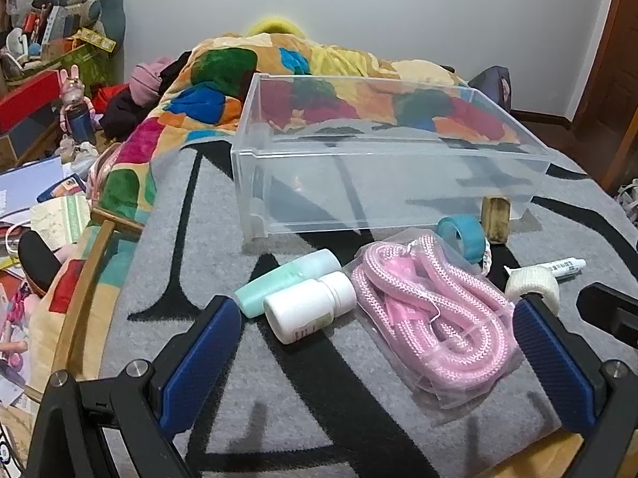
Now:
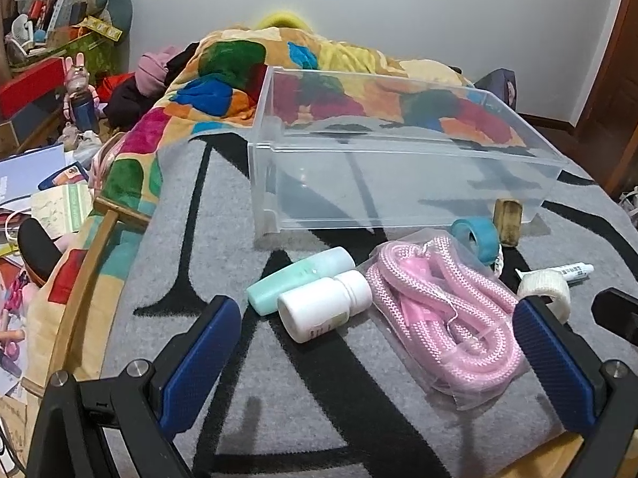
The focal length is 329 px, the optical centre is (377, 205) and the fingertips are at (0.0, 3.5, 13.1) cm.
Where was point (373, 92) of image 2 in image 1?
[366, 94]
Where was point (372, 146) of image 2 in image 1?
[359, 149]
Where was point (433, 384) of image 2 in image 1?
[418, 383]
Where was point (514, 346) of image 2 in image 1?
[501, 344]
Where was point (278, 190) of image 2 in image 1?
[265, 195]
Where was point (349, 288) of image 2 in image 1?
[333, 290]
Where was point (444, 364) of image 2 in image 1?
[427, 363]
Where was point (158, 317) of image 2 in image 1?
[150, 322]
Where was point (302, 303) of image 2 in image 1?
[286, 305]
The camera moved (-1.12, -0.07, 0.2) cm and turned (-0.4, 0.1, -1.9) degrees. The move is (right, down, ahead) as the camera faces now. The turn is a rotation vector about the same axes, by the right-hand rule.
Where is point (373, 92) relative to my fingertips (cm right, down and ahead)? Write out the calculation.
Same point in image 1: (366, 94)
Lens distortion: small
With the camera's turn undone = (366, 94) rotated by (0.4, -0.1, 1.9) degrees = (369, 91)
Parallax in x = 369 − 373 = -4 px, too small to triangulate
Depth by eye ≈ 33.6 cm
Right of the camera ≈ -0.4 cm
Down from the camera ≈ -12.1 cm
Offset = (right, down, depth) − fingertips = (-0.4, -12.1, 33.6) − (0.0, 3.5, 13.1) = (-0.4, -15.6, 20.5) cm
Between the fingers? no
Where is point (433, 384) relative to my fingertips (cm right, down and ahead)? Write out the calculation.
Same point in image 1: (418, 383)
Lens distortion: too large to triangulate
Depth by eye ≈ 15.4 cm
Right of the camera ≈ 3.0 cm
Down from the camera ≈ 9.5 cm
Offset = (right, down, depth) − fingertips = (3.0, 9.5, 15.4) − (0.0, 3.5, 13.1) = (3.0, 6.0, 2.3) cm
Between the fingers? no
